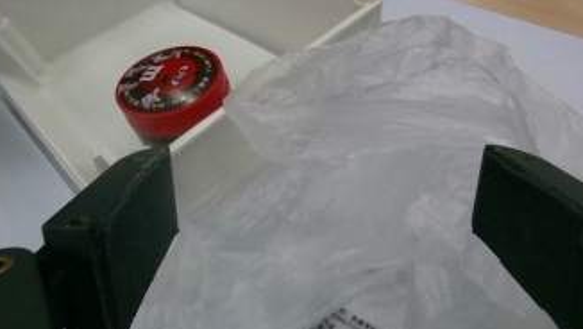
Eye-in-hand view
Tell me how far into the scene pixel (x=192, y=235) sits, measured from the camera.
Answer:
about 231 millimetres
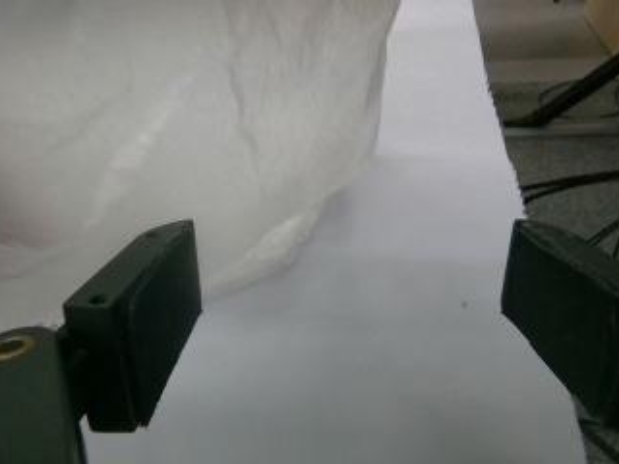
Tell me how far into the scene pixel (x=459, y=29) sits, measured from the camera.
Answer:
about 304 millimetres
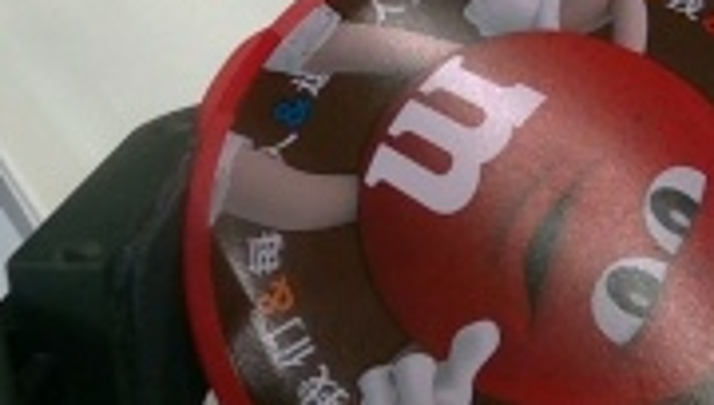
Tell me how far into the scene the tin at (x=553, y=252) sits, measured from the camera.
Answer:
about 76 millimetres
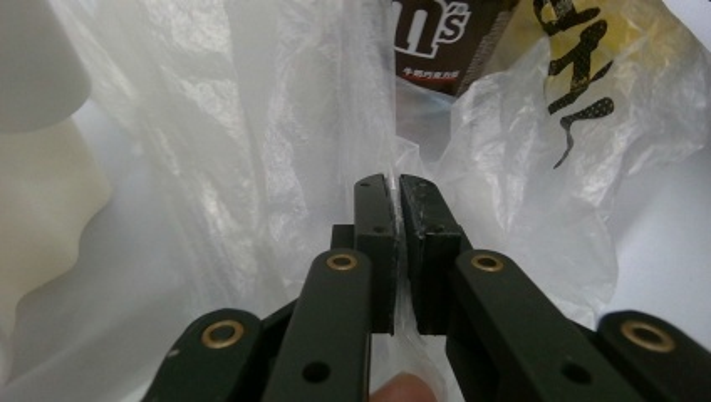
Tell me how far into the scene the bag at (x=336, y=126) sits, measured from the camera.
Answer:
about 130 millimetres
